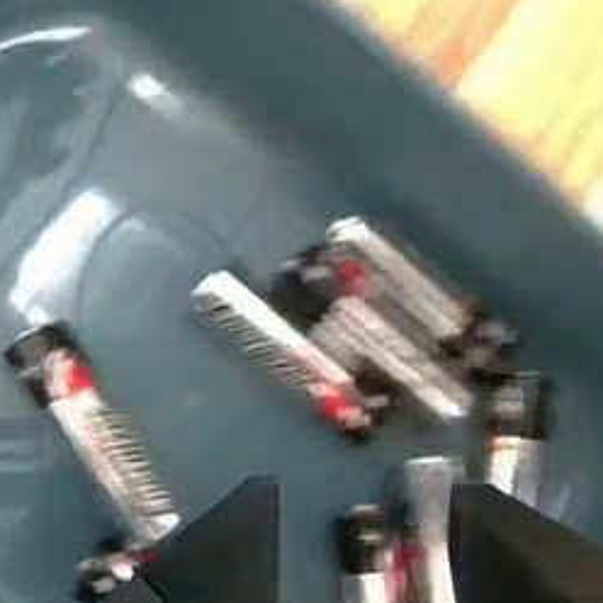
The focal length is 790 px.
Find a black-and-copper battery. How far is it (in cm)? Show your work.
Pixel: (273, 344)
Opposite edges: (200, 284), (376, 423)
Apparent size = √((376 − 200)² + (423 − 284)²) = 224 px
Physical size ≈ 4.8 cm
Depth = focal length × physical size / apparent size = 790 × 4.8 / 224 = 16.9 cm
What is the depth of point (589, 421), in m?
0.180
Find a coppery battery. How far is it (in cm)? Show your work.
Pixel: (361, 339)
Opposite edges: (283, 265), (449, 422)
Apparent size = √((449 − 283)² + (422 − 265)²) = 228 px
Physical size ≈ 5.0 cm
Depth = focal length × physical size / apparent size = 790 × 5.0 / 228 = 17.3 cm
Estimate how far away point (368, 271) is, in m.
0.174
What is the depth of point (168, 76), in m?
0.175
